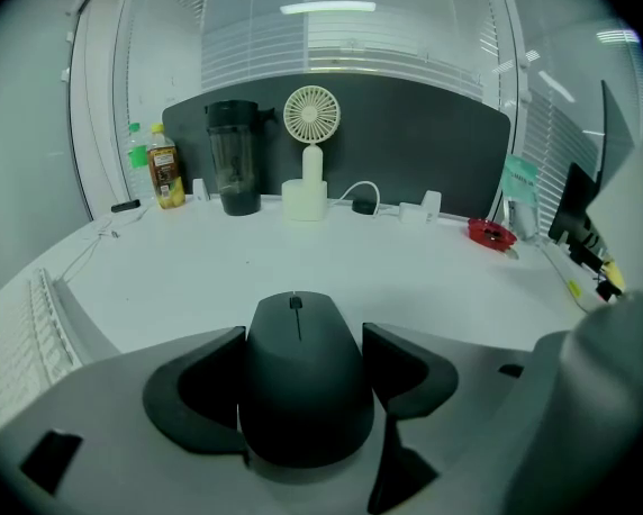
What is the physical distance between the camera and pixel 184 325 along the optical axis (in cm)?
10.7

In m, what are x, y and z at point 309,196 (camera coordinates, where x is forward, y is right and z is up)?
(0.257, -0.018, 0.097)

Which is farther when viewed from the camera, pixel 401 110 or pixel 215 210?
pixel 215 210

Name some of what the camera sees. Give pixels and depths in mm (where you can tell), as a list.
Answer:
- white worktop (400, 270): 182 mm
- computer mouse (299, 378)

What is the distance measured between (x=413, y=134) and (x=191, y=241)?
1.320 ft

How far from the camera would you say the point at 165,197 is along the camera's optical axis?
288mm

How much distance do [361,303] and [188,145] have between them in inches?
18.59

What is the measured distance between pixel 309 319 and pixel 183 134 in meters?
0.473

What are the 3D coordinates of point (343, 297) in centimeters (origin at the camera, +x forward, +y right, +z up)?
(14.8, 1.9, -3.5)

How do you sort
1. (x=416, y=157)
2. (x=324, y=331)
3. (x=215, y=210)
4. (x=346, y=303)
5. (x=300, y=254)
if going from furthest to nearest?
(x=215, y=210) > (x=416, y=157) > (x=300, y=254) > (x=346, y=303) > (x=324, y=331)

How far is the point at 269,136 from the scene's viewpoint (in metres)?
0.266

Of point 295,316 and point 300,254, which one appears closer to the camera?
point 295,316

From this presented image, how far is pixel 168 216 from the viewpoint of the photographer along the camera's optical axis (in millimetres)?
276

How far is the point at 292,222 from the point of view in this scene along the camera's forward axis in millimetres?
268

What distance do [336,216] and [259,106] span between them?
10.07 inches

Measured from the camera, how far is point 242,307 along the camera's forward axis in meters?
0.130

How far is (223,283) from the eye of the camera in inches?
5.86

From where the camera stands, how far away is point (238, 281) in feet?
0.505
